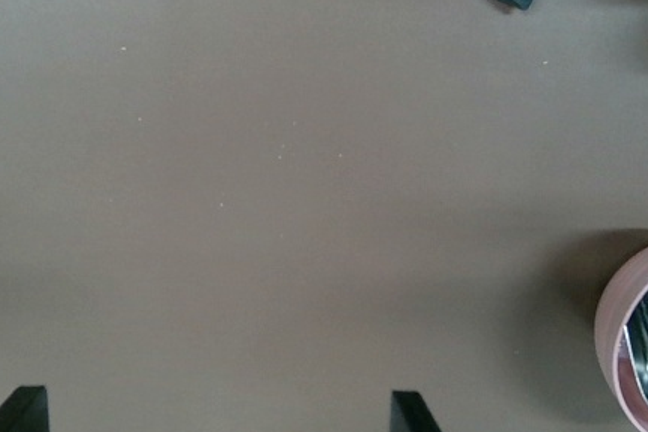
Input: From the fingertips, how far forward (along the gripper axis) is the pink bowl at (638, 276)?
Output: 30 centimeters more.
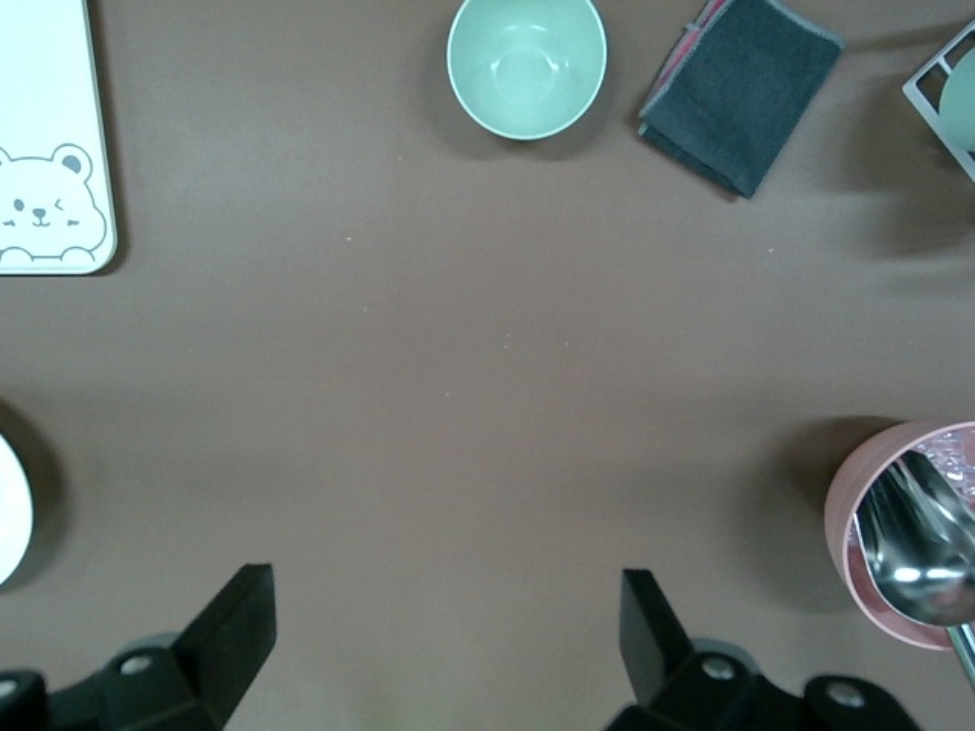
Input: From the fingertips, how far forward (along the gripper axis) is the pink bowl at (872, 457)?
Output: 31 centimeters more.
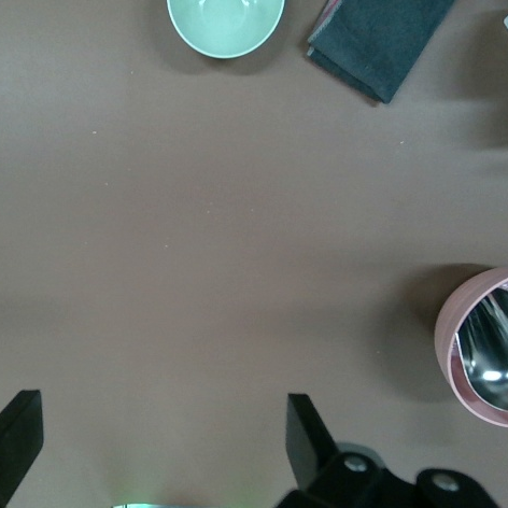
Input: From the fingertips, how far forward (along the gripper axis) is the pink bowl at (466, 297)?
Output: 30 centimeters more.
